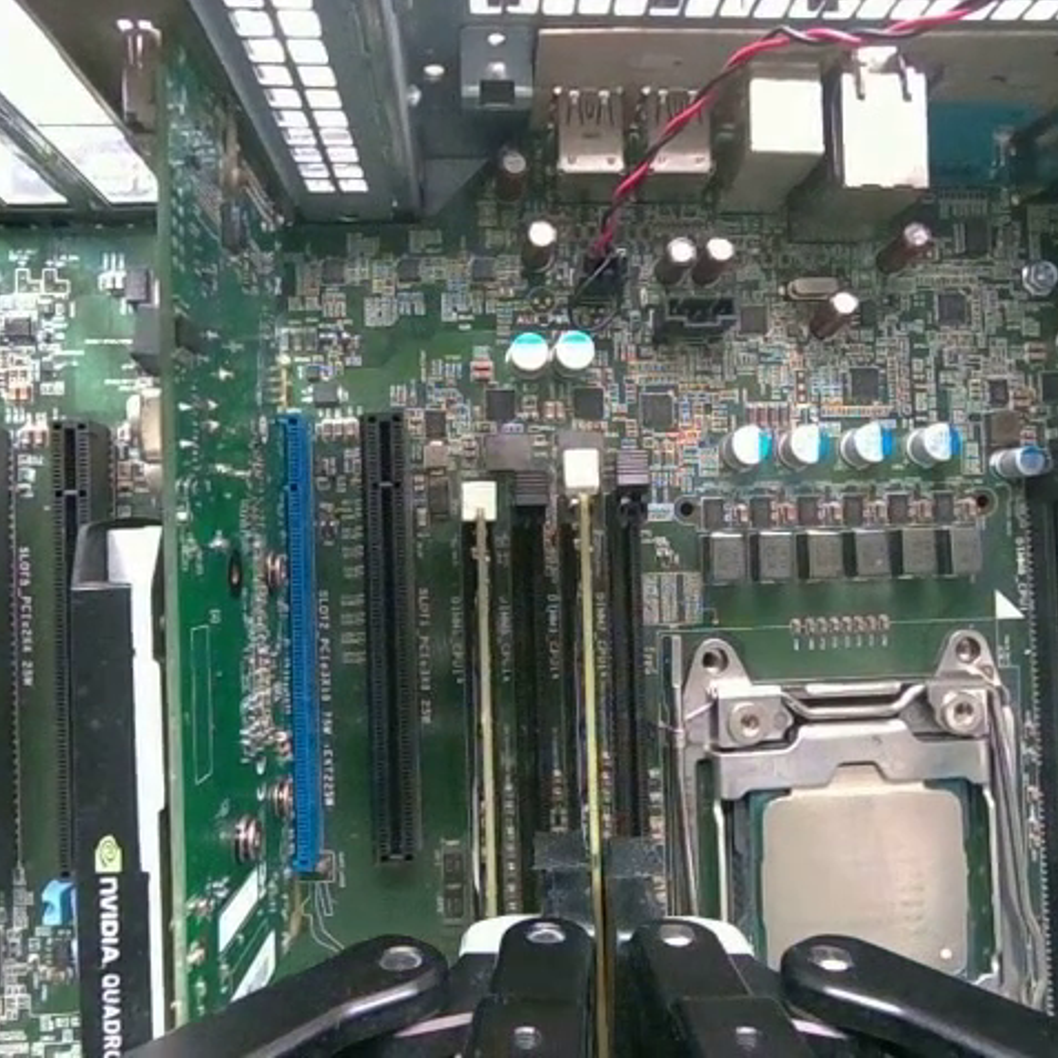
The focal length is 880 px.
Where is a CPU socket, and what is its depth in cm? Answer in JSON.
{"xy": [859, 823], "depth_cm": 18.1}
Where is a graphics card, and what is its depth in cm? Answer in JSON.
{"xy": [116, 770], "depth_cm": 11.2}
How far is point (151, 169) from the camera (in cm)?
16.7
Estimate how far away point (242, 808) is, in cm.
13.7
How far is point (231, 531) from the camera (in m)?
0.136
